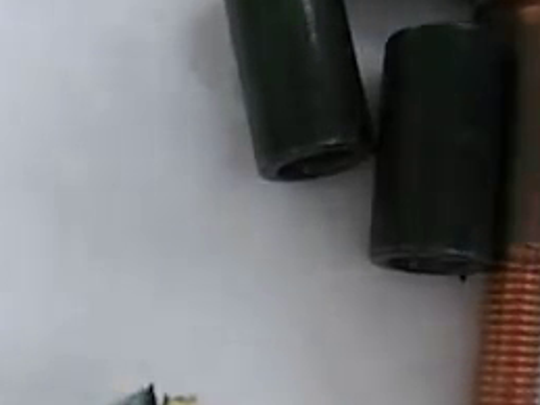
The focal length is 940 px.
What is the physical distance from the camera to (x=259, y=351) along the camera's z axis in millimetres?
155

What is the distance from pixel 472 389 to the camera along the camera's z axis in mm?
151

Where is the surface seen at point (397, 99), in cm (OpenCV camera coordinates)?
(2.0, -1.6, 14.8)

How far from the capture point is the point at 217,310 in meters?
0.156

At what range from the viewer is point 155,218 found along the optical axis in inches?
6.32

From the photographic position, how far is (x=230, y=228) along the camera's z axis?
0.523 ft

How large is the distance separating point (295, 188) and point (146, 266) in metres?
0.028

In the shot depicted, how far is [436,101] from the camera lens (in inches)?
5.72

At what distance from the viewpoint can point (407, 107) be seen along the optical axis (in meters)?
0.146

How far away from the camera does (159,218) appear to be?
160mm

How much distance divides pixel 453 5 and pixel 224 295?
0.062 m

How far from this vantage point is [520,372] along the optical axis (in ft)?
0.474

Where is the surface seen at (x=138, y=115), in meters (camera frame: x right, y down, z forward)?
(-0.023, -0.015, 0.165)

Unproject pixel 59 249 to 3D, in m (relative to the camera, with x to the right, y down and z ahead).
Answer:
(-0.036, 0.008, 0.160)

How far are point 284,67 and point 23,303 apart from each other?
5.9 centimetres

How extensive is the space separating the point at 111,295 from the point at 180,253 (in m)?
0.014

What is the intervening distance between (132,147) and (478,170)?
59 mm

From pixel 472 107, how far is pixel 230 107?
1.64 inches
